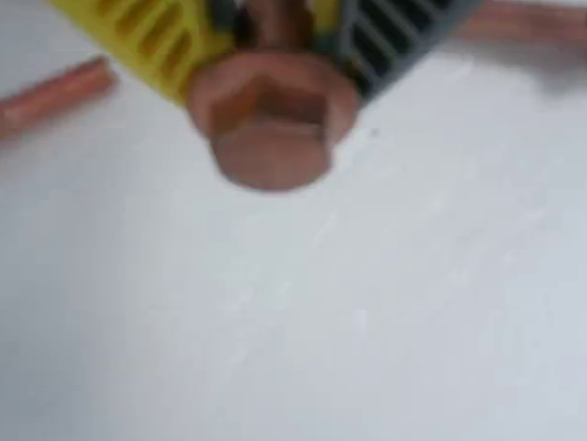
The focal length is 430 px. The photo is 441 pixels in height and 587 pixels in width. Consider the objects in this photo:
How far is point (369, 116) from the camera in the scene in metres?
0.222

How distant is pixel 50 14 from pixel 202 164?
0.108 metres

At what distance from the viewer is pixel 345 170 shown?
0.741 feet

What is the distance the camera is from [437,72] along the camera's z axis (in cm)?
22.0

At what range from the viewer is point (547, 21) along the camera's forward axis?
20.7 cm

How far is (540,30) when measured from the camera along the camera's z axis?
20.9cm

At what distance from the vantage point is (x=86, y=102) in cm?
22.1

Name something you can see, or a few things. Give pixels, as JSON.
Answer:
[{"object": "copper bolt", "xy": [271, 120]}]

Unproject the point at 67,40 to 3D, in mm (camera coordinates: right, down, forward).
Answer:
(-115, -92, 217)

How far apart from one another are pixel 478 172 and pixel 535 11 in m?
0.080

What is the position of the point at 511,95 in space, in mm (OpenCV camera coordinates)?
(113, -64, 221)

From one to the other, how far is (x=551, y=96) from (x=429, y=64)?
2.58 inches

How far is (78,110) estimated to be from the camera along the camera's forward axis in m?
0.222

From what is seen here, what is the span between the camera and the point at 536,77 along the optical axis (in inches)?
8.67
